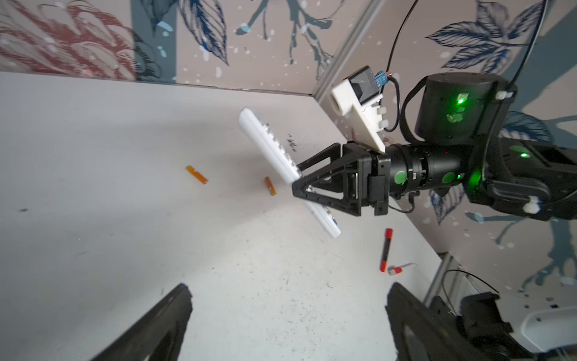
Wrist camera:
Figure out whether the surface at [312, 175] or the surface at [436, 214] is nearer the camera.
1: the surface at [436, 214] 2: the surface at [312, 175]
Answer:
2
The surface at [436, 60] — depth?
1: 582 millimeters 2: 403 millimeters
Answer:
1
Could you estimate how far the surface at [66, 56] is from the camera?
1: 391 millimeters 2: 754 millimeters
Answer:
1
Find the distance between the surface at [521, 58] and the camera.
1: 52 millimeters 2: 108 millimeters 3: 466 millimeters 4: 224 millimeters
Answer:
3
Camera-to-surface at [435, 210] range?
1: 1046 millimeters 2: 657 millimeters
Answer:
2
